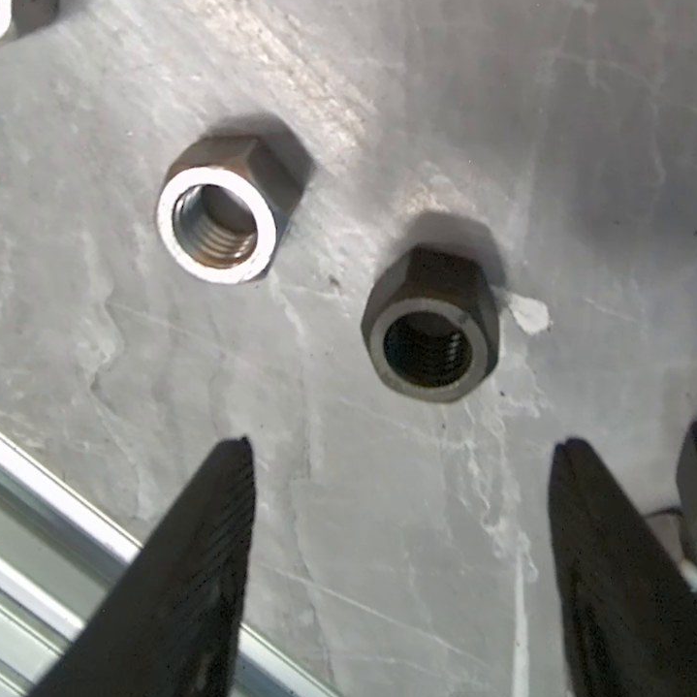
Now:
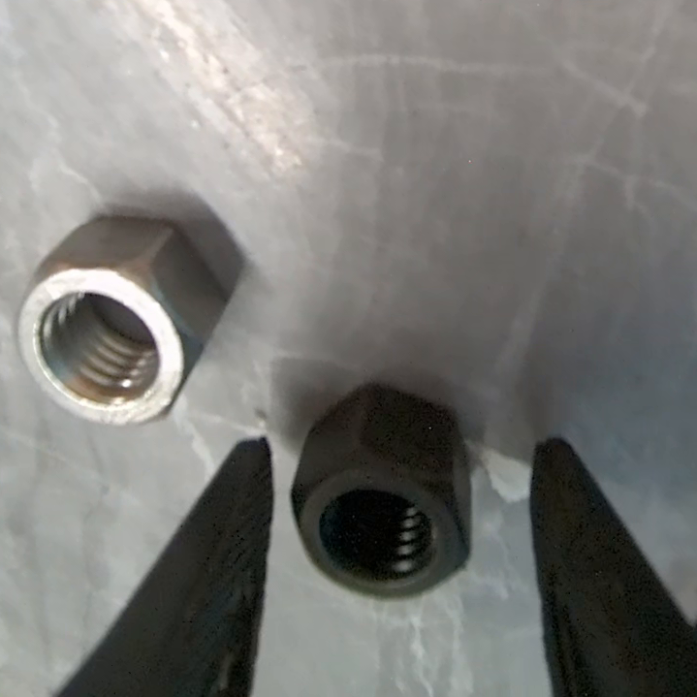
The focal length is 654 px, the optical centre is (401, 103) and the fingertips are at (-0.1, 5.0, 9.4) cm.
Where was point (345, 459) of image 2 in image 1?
[399, 292]
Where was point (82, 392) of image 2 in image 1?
[205, 261]
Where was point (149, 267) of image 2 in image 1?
[246, 162]
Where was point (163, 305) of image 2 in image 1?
[258, 189]
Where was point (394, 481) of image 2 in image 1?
[437, 305]
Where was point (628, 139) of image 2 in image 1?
[585, 32]
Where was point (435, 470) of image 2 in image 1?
[467, 299]
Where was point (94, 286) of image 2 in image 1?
[208, 179]
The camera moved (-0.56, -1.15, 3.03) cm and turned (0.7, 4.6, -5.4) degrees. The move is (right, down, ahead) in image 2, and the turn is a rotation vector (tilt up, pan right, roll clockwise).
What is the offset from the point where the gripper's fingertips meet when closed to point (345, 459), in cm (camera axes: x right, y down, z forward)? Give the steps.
In image 1: (399, 292)
Lens distortion: small
Without the rotation = (399, 292) rotated by (-0.7, -4.6, 5.4) degrees = (328, 298)
Disparity in y = 298 − 459 = -161 px
Pixels from centre = 298 − 103 = 195 px
Depth = (focal length × move down − pixels from centre × move ahead) / disparity = (654 × (-1.15) − 195 × 3.03) / (-161) = (-752.1 − 590.85) / (-161) = -1342.95 / (-161) = 8.3 cm
Right of the camera ≈ -0.7 cm
Down from the camera ≈ 4.2 cm
From the fingertips = (right, down, depth) − fingertips = (-0.7, 4.2, 8.3) − (-0.1, 5.0, 9.4) = (-0.6, -0.8, -1.1) cm
Would closing now pinch that exact spot? maybe
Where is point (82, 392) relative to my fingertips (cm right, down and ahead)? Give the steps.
In image 1: (205, 261)
Lens distortion: small
Without the rotation = (205, 261) rotated by (-0.7, -4.6, 5.4) degrees = (131, 252)
Disparity in y = 252 − 392 = -140 px
Pixels from centre = 252 − 103 = 149 px
Depth = (focal length × move down − pixels from centre × move ahead) / disparity = (654 × (-1.15) − 149 × 3.03) / (-140) = (-752.1 − 451.47) / (-140) = -1203.57 / (-140) = 8.6 cm
Right of the camera ≈ -4.2 cm
Down from the camera ≈ 3.6 cm
From the fingertips = (right, down, depth) − fingertips = (-4.2, 3.6, 8.6) − (-0.1, 5.0, 9.4) = (-4.1, -1.4, -0.8) cm
Would closing now pinch that exact spot? maybe
